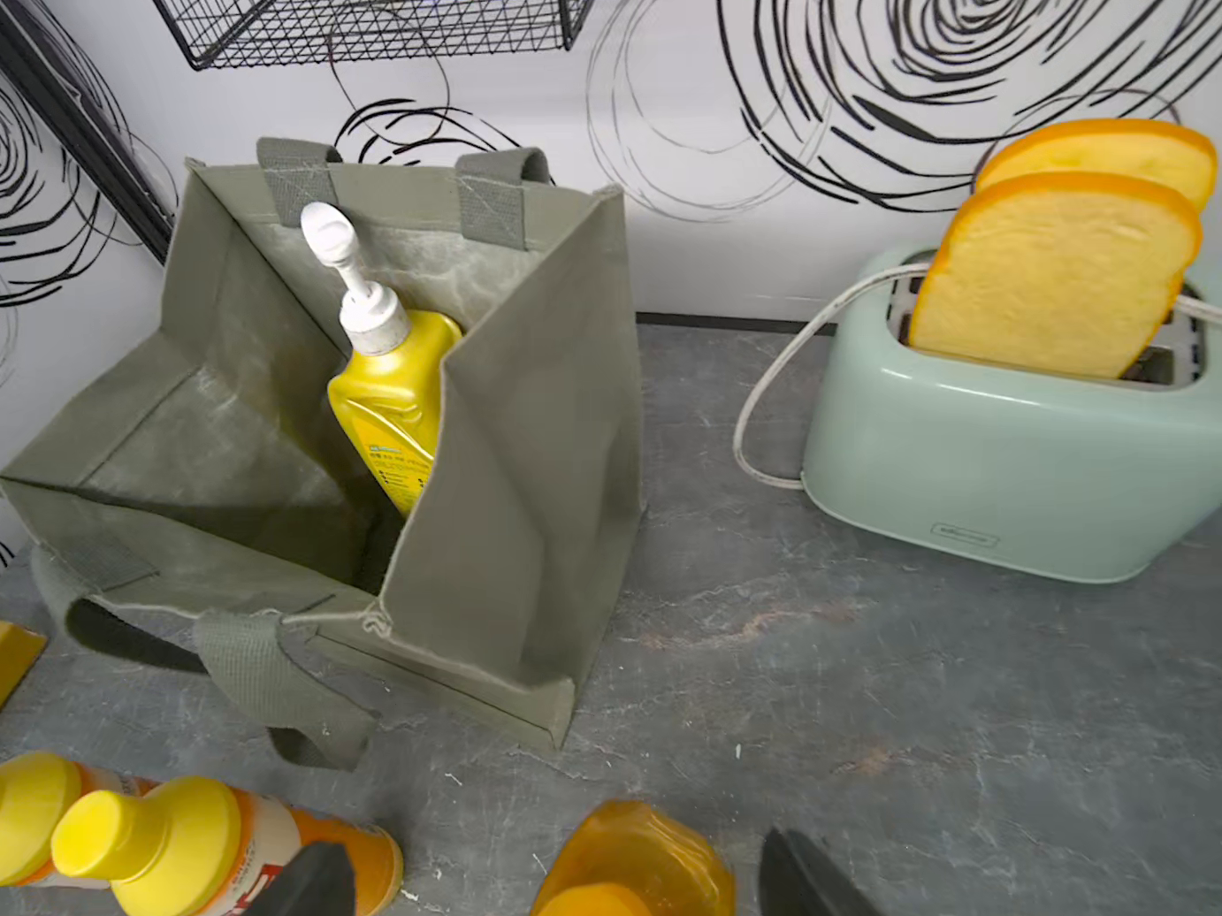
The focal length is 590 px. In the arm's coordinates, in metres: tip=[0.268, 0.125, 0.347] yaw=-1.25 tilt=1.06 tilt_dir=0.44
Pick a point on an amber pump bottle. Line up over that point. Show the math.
Amber pump bottle: at (630, 908)
Where the gripper would land: (616, 897)
Offset right in the picture ≈ 0.003 m
Offset up in the picture ≈ -0.002 m
Picture right, in the arm's axes = (cos(yaw), sin(yaw)) = (cos(-1.25), sin(-1.25)) = (0.315, -0.949)
Picture up, in the arm's axes = (-sin(yaw), cos(yaw)) = (0.949, 0.315)
Move = offset right × picture right + offset up × picture up = 0.003 × (0.315, -0.949) + (-0.002) × (0.949, 0.315) = (-0.001, -0.003) m
Goal = tip + move = (0.268, 0.125) + (-0.001, -0.003) = (0.267, 0.122) m
Distance to move = √((-0.001)² + (-0.003)²) = 0.003 m
Already lined up (within 0.02 m)? 0.003 < 0.02, so yes
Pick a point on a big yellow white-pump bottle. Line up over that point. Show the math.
Big yellow white-pump bottle: at (390, 401)
Where the gripper would land: (616, 897)
Offset right in the picture ≈ -0.126 m
Offset up in the picture ≈ 0.235 m
Picture right, in the arm's axes = (cos(yaw), sin(yaw)) = (cos(-1.25), sin(-1.25)) = (0.315, -0.949)
Picture up, in the arm's axes = (-sin(yaw), cos(yaw)) = (0.949, 0.315)
Move = offset right × picture right + offset up × picture up = -0.126 × (0.315, -0.949) + 0.235 × (0.949, 0.315) = (0.183, 0.194) m
Goal = tip + move = (0.268, 0.125) + (0.183, 0.194) = (0.451, 0.319) m
Distance to move = √(0.183² + 0.194²) = 0.267 m
Already lined up (within 0.02 m)? 0.267 ≥ 0.02, so no
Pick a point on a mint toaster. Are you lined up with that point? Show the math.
Mint toaster: at (1048, 474)
Where the gripper would land: (616, 897)
Offset right in the picture ≈ 0.245 m
Offset up in the picture ≈ 0.205 m
Picture right, in the arm's axes = (cos(yaw), sin(yaw)) = (cos(-1.25), sin(-1.25)) = (0.315, -0.949)
Picture up, in the arm's axes = (-sin(yaw), cos(yaw)) = (0.949, 0.315)
Move = offset right × picture right + offset up × picture up = 0.245 × (0.315, -0.949) + 0.205 × (0.949, 0.315) = (0.272, -0.168) m
Goal = tip + move = (0.268, 0.125) + (0.272, -0.168) = (0.540, -0.043) m
Distance to move = √(0.272² + (-0.168)²) = 0.320 m
Lined up (within 0.02 m)? 0.320 ≥ 0.02, so no
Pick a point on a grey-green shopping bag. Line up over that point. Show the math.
Grey-green shopping bag: at (513, 512)
Where the gripper would land: (616, 897)
Offset right in the picture ≈ -0.053 m
Offset up in the picture ≈ 0.164 m
Picture right, in the arm's axes = (cos(yaw), sin(yaw)) = (cos(-1.25), sin(-1.25)) = (0.315, -0.949)
Picture up, in the arm's axes = (-sin(yaw), cos(yaw)) = (0.949, 0.315)
Move = offset right × picture right + offset up × picture up = -0.053 × (0.315, -0.949) + 0.164 × (0.949, 0.315) = (0.139, 0.102) m
Goal = tip + move = (0.268, 0.125) + (0.139, 0.102) = (0.407, 0.227) m
Distance to move = √(0.139² + 0.102²) = 0.172 m
Already lined up (within 0.02 m)? 0.172 ≥ 0.02, so no
